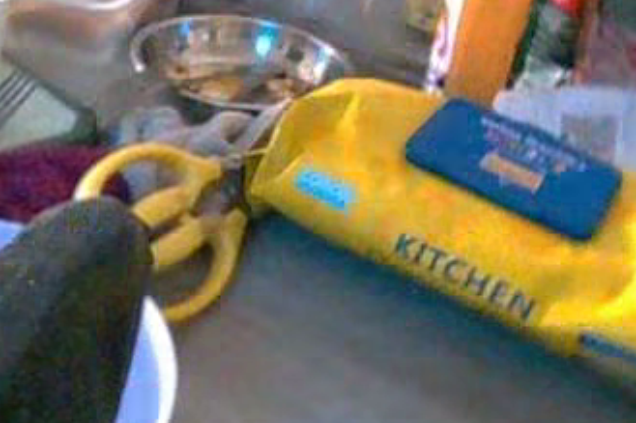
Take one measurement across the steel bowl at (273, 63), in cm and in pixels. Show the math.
Real size ≈ 13.8 cm
Edge pixels: (134, 63), (350, 63)
Size in the image = 350 − 134 = 216 px
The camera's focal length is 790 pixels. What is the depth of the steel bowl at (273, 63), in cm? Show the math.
Depth = focal length × real size ÷ size in the image = 790 × 13.8 ÷ 216 = 50.5 cm
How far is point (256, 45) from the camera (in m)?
0.535
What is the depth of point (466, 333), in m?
0.352
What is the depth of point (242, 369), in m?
0.310
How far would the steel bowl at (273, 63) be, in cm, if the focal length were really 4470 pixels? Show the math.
Depth = focal length × real size ÷ size in the image = 4470 × 13.8 ÷ 216 = 285.6 cm
